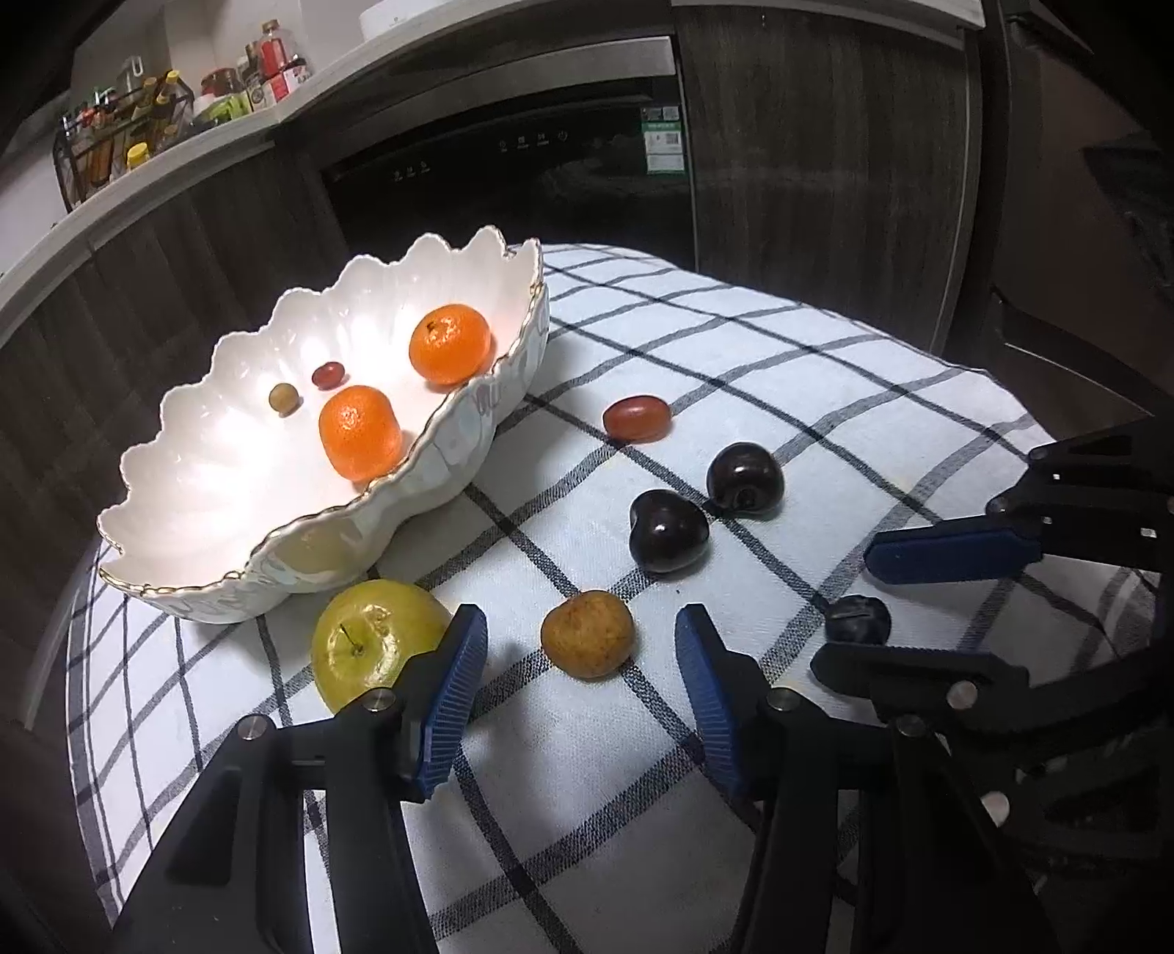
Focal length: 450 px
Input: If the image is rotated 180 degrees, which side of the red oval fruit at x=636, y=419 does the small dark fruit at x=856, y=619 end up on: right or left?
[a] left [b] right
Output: a
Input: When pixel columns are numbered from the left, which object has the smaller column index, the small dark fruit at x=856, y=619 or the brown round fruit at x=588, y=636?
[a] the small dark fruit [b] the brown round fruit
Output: b
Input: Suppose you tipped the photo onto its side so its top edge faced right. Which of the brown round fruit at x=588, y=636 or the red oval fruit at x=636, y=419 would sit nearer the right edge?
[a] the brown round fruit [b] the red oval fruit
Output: b
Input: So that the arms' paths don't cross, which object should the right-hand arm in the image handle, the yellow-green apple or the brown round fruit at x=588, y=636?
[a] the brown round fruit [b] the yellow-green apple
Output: a
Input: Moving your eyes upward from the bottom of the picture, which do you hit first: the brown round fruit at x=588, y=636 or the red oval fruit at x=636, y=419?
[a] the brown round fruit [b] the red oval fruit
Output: a
